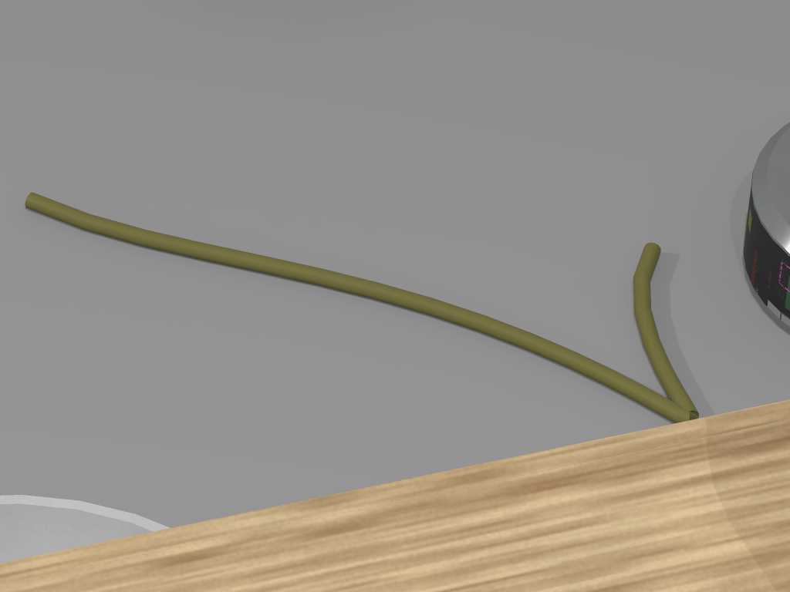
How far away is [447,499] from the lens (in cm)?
48.2

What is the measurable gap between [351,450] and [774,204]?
14.0 centimetres

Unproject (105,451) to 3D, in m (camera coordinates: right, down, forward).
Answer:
(-0.080, 0.043, 0.892)

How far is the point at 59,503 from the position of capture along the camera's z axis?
0.804 m

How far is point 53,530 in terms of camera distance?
31.74 inches

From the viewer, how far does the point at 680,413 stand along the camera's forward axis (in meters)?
0.899

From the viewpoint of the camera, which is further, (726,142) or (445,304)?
(726,142)

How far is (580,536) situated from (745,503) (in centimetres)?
2.6

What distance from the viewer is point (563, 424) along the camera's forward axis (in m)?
0.902

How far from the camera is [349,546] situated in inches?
18.72

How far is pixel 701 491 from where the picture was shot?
0.484m

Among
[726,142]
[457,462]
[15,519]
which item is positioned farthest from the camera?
[726,142]

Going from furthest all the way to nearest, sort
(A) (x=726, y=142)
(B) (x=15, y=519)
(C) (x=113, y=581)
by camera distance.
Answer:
1. (A) (x=726, y=142)
2. (B) (x=15, y=519)
3. (C) (x=113, y=581)

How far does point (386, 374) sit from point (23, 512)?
14.6 centimetres

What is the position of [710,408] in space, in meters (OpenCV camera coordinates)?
(0.088, 0.032, 0.907)

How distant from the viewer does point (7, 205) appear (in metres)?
0.964

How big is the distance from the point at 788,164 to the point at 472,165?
10.3 centimetres

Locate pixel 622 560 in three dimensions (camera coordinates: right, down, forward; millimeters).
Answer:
(33, 39, 474)

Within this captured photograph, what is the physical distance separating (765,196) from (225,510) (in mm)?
180

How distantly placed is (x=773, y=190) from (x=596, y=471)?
1.458 ft

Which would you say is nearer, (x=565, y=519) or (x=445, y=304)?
(x=565, y=519)

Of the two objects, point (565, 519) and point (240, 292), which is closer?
point (565, 519)

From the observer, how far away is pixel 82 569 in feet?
1.547
